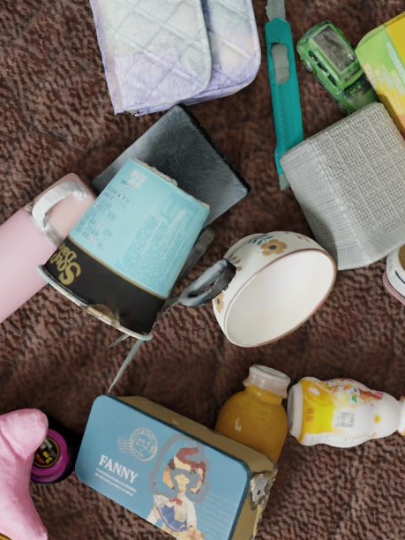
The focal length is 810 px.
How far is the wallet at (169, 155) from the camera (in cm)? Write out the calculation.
Endpoints: (97, 192), (187, 109)
Actual span ~ 10.7 cm
Span in pixels = sqrt((187 - 97)**2 + (192 - 109)**2) = 122 px
Depth = focal length * actual span / span in pixels = 810 * 10.7 / 122 = 71.0 cm
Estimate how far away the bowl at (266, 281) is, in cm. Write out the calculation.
Endpoints: (214, 297), (327, 296)
Actual span ~ 9.9 cm
Span in pixels = sqrt((327 - 214)**2 + (297 - 296)**2) = 113 px
Depth = focal length * actual span / span in pixels = 810 * 9.9 / 113 = 71.0 cm
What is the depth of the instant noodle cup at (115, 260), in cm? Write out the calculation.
Endpoints: (174, 182), (88, 312)
Actual span ~ 12.7 cm
Span in pixels = sqrt((174 - 88)**2 + (312 - 182)**2) = 156 px
Depth = focal length * actual span / span in pixels = 810 * 12.7 / 156 = 65.9 cm
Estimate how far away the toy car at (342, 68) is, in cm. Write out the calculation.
Endpoints: (309, 29), (362, 107)
Actual span ~ 8.3 cm
Span in pixels = sqrt((362 - 309)**2 + (107 - 29)**2) = 94 px
Depth = focal length * actual span / span in pixels = 810 * 8.3 / 94 = 71.5 cm
